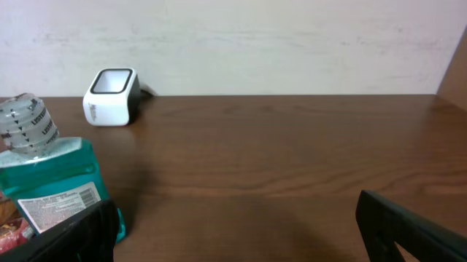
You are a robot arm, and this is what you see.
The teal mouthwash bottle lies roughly 0.169 meters from the fingertips.
